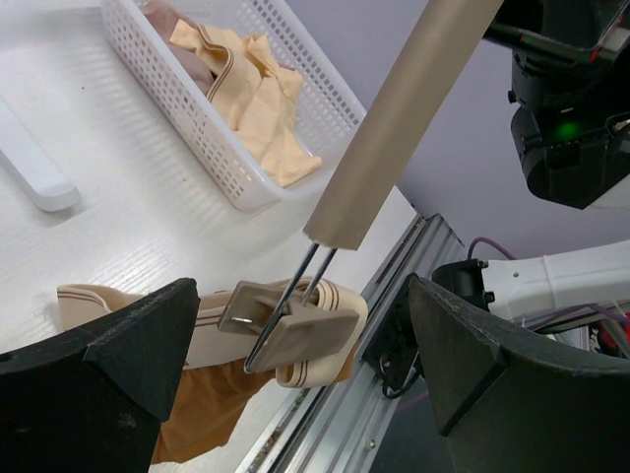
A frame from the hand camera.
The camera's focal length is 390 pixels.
Q1. Could you work out how far sideways the hand needs to shift to line up with the white basket at (197,128)? Use a full sentence.
A1. The lateral shift required before the jaws line up with the white basket at (197,128) is 124 millimetres to the left.

Q2. How far does the hand need to go straight ahead to be even with the cream-beige underwear at (261,99)? Use a full sentence.
A2. The gripper's remaining advance to be level with the cream-beige underwear at (261,99) is 383 millimetres.

Q3. quick check: the cream-beige underwear at (261,99) left or right of the tool tip
Use a full sentence.
A3. In the photo, the cream-beige underwear at (261,99) is found to the left of the gripper.

Q4. How far is the white basket at (197,128) beyond where the jaws currently end, along the gripper axis? Use a full sentence.
A4. Depth-wise, along the approach, the white basket at (197,128) lies in front of the fingers by 277 millimetres.

